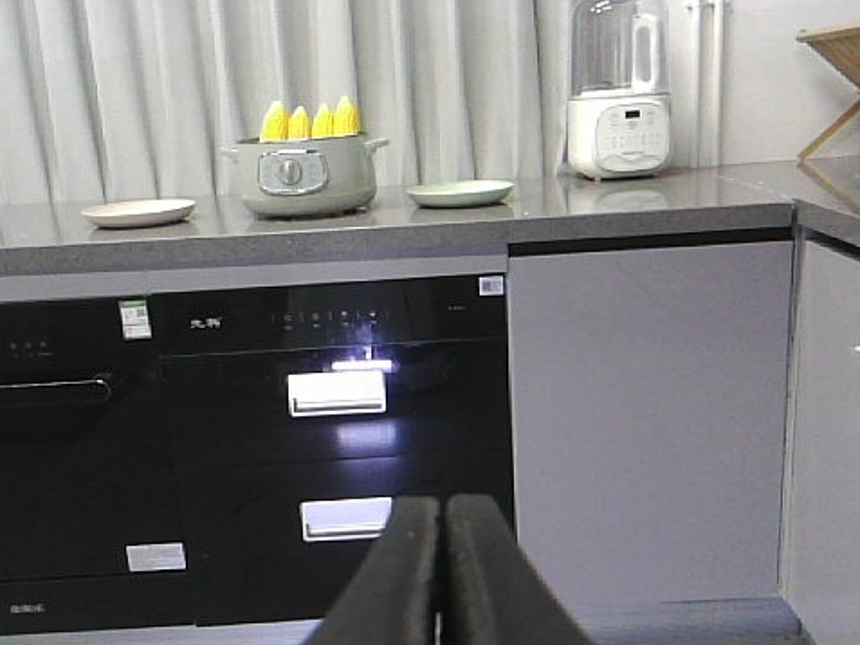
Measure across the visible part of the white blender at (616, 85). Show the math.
Actual span ~ 21.4 cm
Endpoints: (570, 85), (667, 85)
Span in the image = 667 - 570 = 97 px
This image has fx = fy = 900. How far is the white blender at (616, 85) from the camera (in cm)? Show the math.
Distance from the camera = focal length * actual span / span in the image = 900 * 21.4 / 97 = 198.6 cm
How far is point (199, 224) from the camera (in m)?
1.58
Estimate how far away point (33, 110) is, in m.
2.03
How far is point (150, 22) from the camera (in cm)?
194.7
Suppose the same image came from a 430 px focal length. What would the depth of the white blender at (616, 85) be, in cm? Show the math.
Distance from the camera = focal length * actual span / span in the image = 430 * 21.4 / 97 = 94.9 cm
